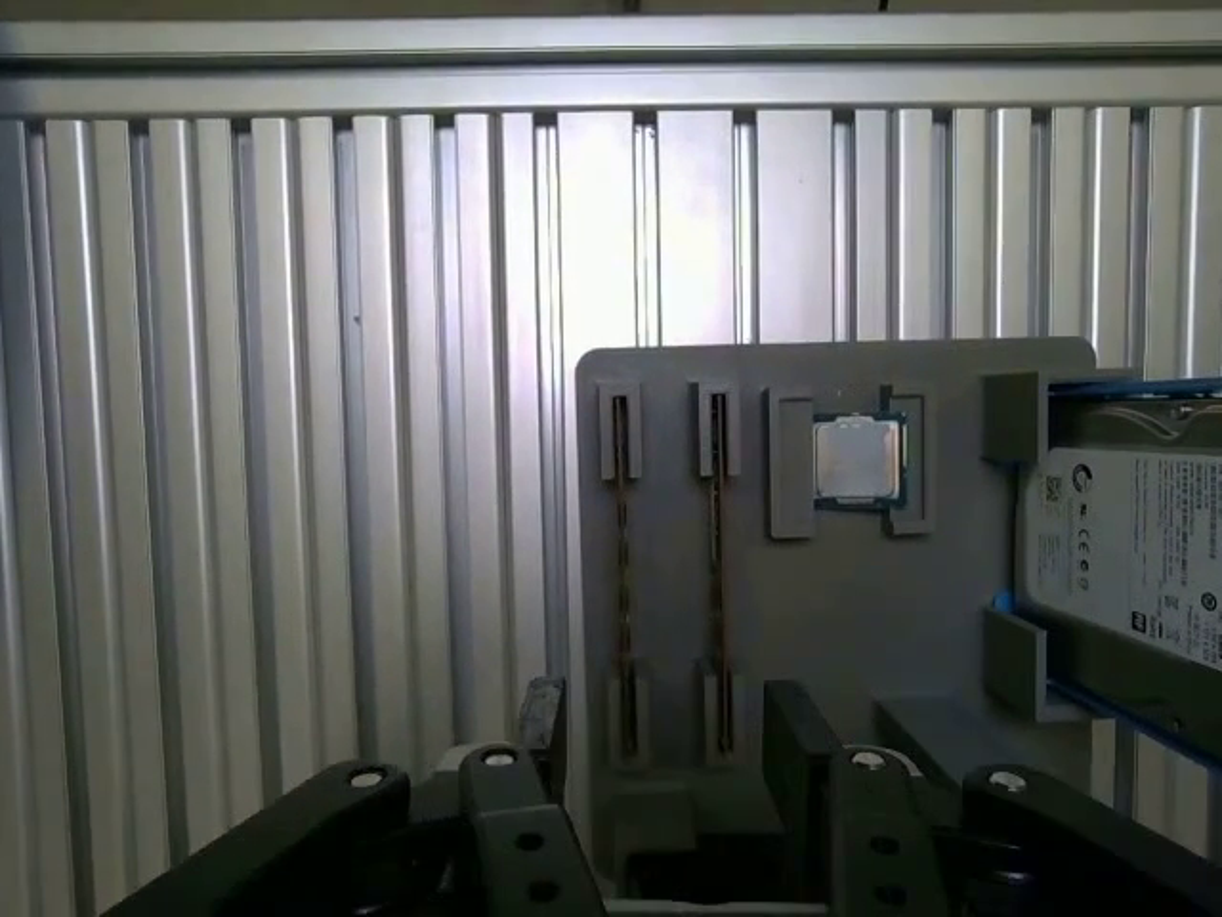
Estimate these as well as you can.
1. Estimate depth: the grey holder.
Along the camera's viewing axis, the grey holder is 0.299 meters out.
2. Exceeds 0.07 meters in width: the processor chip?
no
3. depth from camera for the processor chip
The estimated depth of the processor chip from the camera is 0.288 meters.
